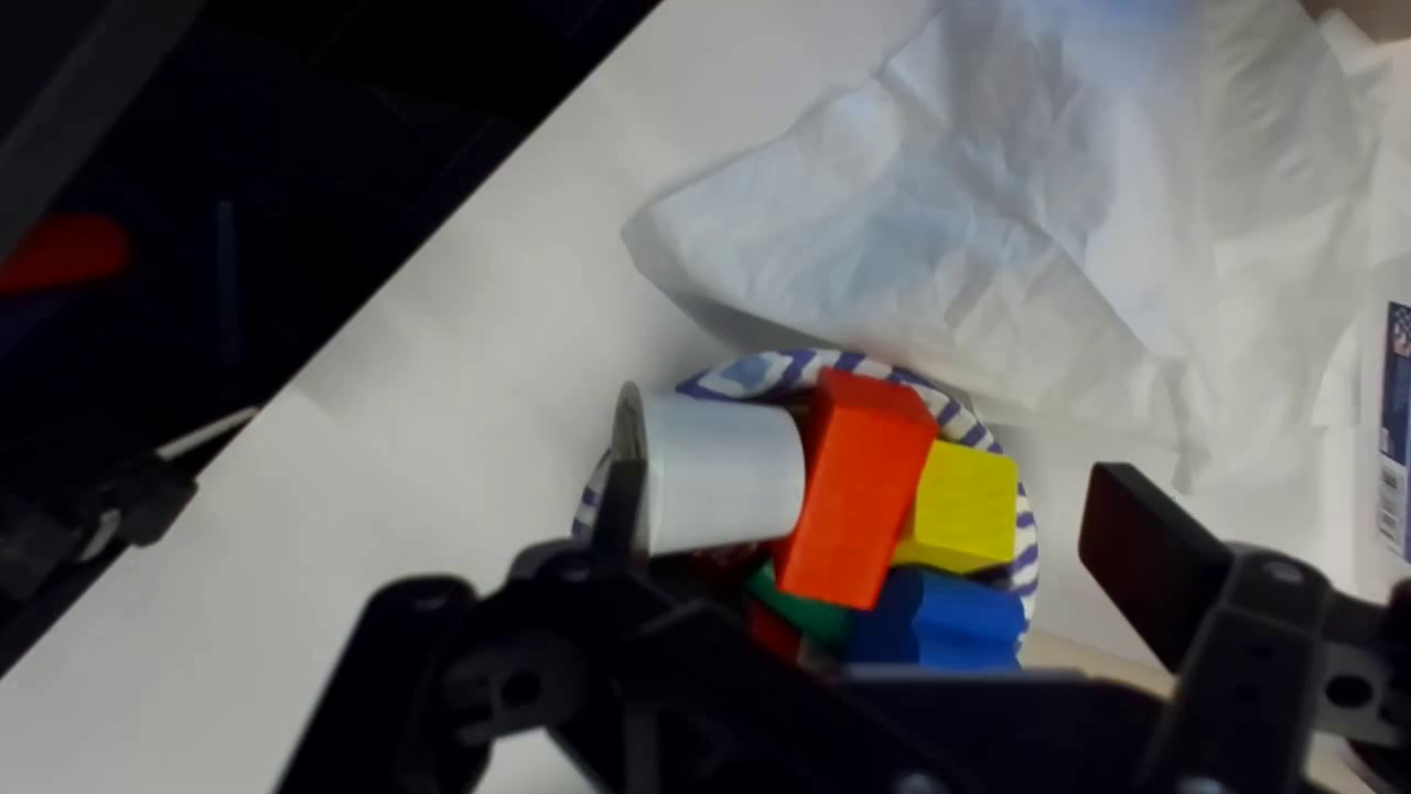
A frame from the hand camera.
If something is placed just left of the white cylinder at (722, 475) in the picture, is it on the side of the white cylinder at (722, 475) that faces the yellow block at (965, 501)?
No
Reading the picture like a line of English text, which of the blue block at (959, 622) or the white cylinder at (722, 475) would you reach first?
The white cylinder
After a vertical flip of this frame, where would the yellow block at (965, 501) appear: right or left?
Right
